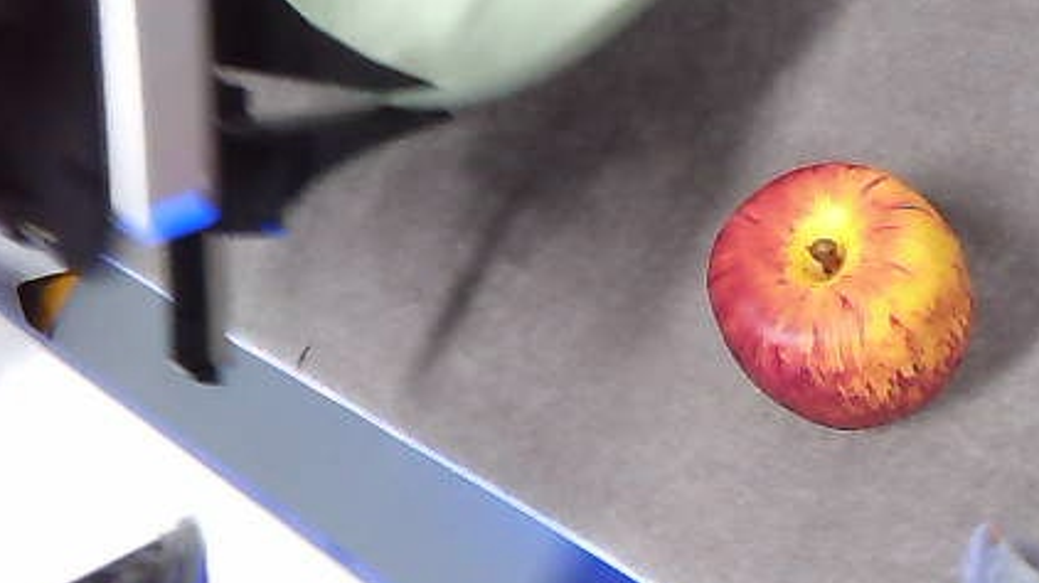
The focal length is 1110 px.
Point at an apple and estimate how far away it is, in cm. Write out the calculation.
Position in the image: (840, 296)
Endpoints: (748, 199), (939, 390)
Size in the image = √((939 - 748)² + (390 - 199)²) = 270 px
Actual size ≈ 7.5 cm
Depth = focal length × actual size / size in the image = 1110 × 7.5 / 270 = 30.8 cm
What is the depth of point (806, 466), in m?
0.345
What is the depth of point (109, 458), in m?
0.476
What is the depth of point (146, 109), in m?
0.243
